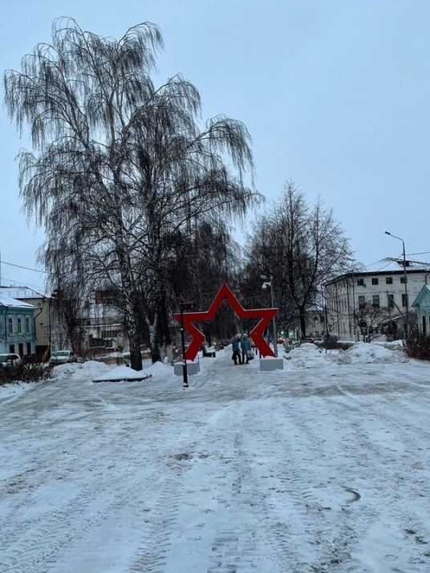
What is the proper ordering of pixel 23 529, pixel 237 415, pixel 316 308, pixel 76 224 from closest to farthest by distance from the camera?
pixel 23 529 → pixel 237 415 → pixel 76 224 → pixel 316 308

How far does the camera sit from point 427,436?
731 cm

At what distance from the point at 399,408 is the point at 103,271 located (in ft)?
47.6

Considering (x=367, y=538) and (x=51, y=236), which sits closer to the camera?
(x=367, y=538)

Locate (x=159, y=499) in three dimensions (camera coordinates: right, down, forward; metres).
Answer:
(-0.49, 1.88, 5.08)

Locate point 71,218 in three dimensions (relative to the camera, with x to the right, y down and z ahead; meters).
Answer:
(-5.29, -2.50, 21.52)

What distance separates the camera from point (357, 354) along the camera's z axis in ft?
81.7

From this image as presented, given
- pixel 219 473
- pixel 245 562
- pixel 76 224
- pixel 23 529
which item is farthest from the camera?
pixel 76 224

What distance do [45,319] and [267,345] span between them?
173 ft

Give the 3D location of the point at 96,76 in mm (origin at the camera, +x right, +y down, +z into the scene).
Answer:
(-4875, -8647, 24130)

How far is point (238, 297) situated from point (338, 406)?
35.9m

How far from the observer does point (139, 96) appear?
24.6 meters

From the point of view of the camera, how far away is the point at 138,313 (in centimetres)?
2293

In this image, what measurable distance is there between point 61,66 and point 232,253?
1036 cm

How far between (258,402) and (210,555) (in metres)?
8.19

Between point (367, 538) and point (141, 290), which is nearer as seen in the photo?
point (367, 538)

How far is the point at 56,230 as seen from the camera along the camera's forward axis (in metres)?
21.7

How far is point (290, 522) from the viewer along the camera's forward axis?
14.1 ft

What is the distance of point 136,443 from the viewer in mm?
7886

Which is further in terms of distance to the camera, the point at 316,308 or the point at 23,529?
the point at 316,308

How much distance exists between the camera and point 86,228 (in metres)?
21.4

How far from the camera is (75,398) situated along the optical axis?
1490cm

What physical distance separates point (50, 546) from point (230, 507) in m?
1.45
